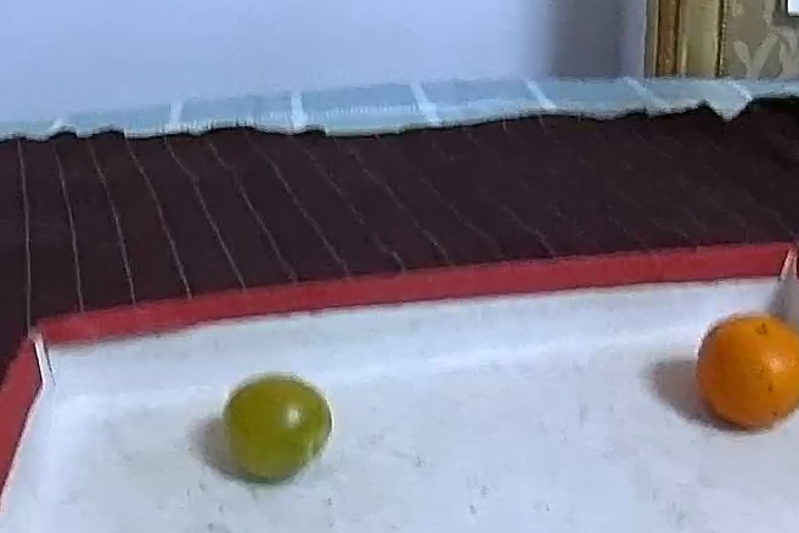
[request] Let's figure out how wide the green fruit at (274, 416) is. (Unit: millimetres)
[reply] 33 millimetres
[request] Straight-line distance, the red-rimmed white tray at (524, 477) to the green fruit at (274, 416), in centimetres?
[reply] 8.4 centimetres
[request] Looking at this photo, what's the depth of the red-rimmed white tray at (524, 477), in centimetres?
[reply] 28.8 centimetres
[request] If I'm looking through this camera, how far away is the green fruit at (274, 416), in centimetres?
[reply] 28.6 centimetres
